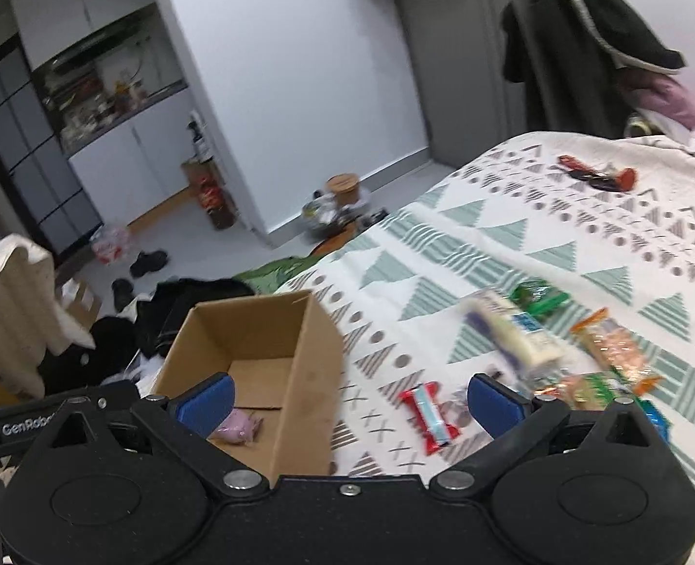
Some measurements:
more distant of the surface at (x=343, y=197) / the surface at (x=115, y=338): The surface at (x=343, y=197).
the surface at (x=381, y=472) range from camera: 283 mm.
which farther the surface at (x=366, y=210) or the surface at (x=225, y=46): The surface at (x=366, y=210).
